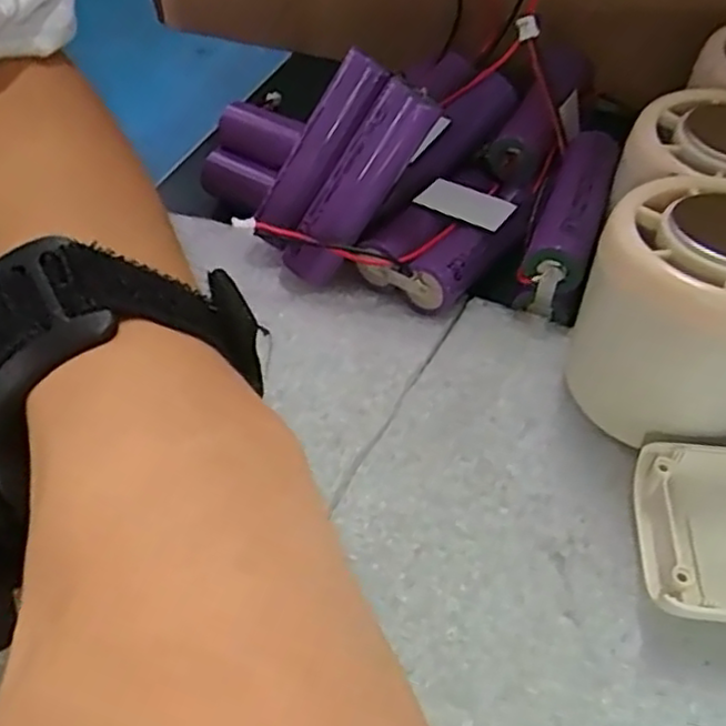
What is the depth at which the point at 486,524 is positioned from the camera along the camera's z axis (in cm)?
18.9

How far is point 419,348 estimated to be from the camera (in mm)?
225

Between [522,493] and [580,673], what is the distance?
46mm

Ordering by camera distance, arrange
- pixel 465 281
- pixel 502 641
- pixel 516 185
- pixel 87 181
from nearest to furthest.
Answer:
1. pixel 502 641
2. pixel 87 181
3. pixel 465 281
4. pixel 516 185

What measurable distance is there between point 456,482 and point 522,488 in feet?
0.056

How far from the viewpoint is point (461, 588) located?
0.178 meters

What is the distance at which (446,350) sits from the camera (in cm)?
22.6

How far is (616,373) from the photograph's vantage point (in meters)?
0.191

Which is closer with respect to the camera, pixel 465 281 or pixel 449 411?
pixel 449 411

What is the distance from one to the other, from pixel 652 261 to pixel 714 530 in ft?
0.221

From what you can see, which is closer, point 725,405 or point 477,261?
point 725,405

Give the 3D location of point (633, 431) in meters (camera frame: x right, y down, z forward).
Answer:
(0.071, 0.018, 0.195)

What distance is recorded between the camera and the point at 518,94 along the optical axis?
26.5 cm

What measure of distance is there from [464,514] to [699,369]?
66 millimetres

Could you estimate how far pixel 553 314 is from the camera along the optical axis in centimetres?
23.4

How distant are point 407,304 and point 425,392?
34 millimetres

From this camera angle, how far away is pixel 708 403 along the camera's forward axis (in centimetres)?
18.0

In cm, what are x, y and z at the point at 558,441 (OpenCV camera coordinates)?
(5.4, 2.1, 20.5)

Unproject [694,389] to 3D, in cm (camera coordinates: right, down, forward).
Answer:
(7.9, 0.6, 17.8)

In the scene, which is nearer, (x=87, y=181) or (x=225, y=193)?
(x=87, y=181)

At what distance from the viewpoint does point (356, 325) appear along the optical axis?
23.3cm

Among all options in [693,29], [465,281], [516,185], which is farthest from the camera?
[693,29]

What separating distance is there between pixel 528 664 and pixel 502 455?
0.055m
